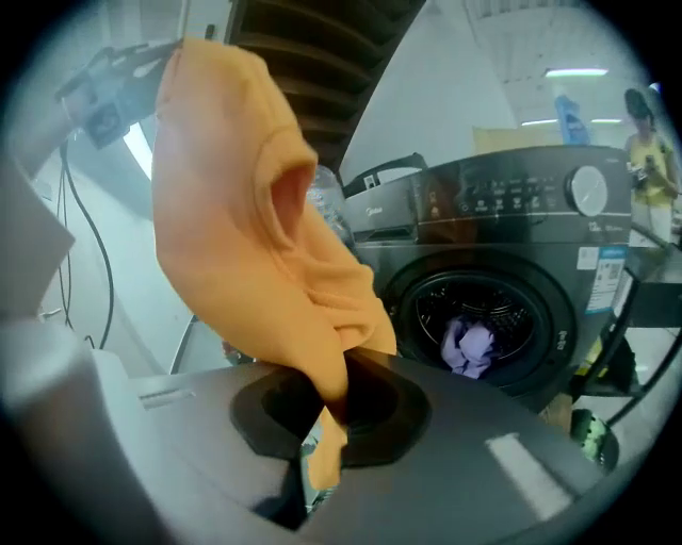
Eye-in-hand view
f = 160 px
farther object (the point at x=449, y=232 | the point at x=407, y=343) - the point at x=407, y=343
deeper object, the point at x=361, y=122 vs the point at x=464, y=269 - the point at x=361, y=122
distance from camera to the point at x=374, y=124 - 1149mm
